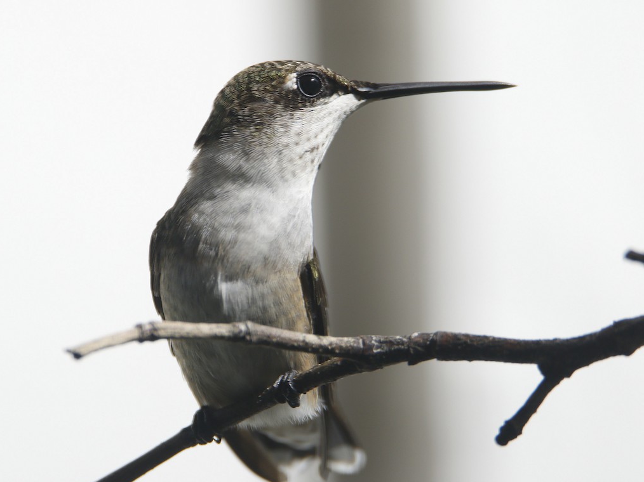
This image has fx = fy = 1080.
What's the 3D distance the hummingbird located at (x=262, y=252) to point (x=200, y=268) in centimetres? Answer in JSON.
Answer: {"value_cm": 0.7}
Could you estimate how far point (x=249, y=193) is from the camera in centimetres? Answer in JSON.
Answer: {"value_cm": 12.0}
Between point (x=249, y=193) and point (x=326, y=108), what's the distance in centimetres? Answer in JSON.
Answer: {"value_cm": 1.5}
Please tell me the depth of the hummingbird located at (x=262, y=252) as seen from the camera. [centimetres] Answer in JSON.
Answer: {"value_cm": 11.7}
